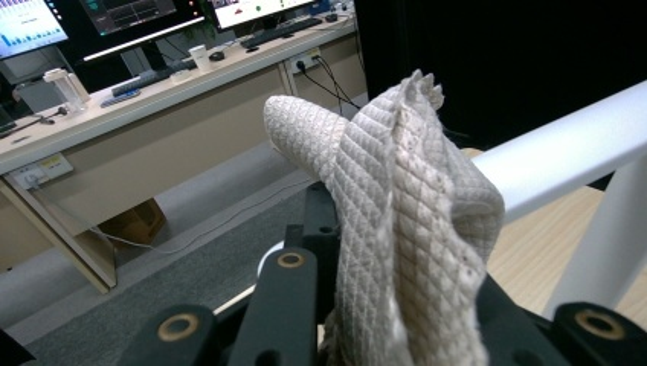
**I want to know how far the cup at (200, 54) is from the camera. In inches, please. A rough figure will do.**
58 in

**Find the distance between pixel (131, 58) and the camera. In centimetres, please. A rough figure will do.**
473 cm

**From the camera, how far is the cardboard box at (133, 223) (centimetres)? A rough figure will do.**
177 cm

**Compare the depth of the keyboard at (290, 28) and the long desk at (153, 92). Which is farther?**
the keyboard

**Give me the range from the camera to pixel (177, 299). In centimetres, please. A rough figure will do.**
144 cm

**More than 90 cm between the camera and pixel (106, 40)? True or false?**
true

